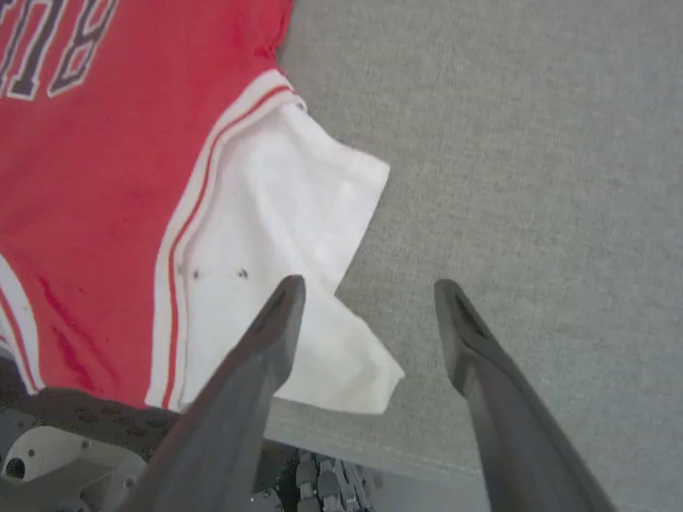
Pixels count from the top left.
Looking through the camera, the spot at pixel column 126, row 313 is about 6.2 in away.
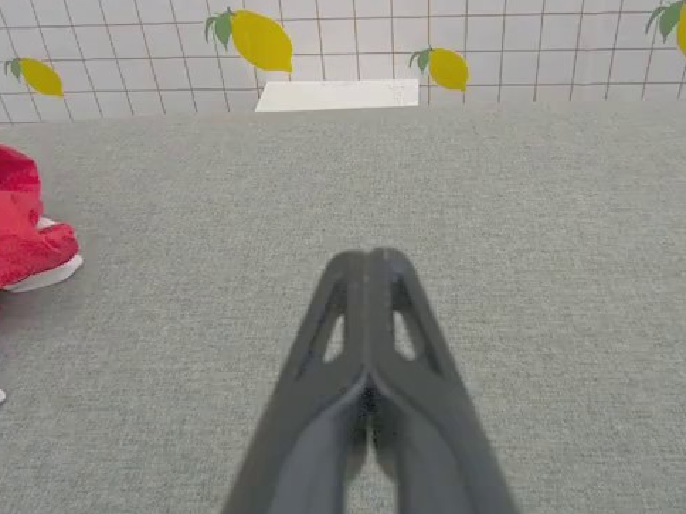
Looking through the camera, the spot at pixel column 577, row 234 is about 12.7 in away.
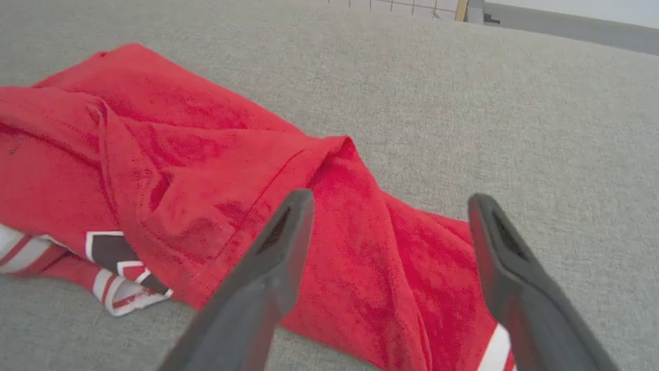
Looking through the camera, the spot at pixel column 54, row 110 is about 9.2 in away.
